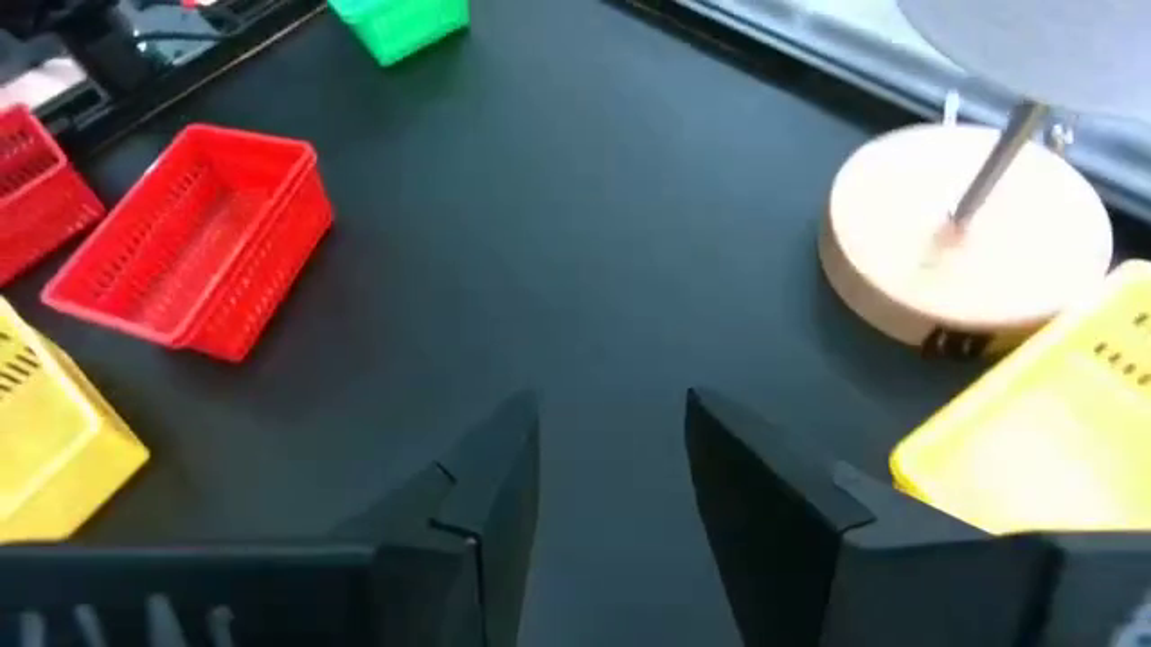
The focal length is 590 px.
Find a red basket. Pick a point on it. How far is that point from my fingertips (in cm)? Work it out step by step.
Where the fingertips would meet: pixel (632, 423), depth: about 10.9 cm
Red basket: pixel (177, 277), depth: about 41.2 cm
Ahead = object depth - fingertip depth = 41.2 - 10.9 = 30.3 cm
Right of the fingertips: about -29.2 cm
Down from the fingertips: about -5.1 cm
Straight-line distance = sqrt(ahead^2 + right^2 + down^2) = sqrt(30.3^2 + (-29.2)^2 + (-5.1)^2) = 42.4 cm
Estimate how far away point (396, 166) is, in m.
0.448
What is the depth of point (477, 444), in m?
0.080
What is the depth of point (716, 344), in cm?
33.8
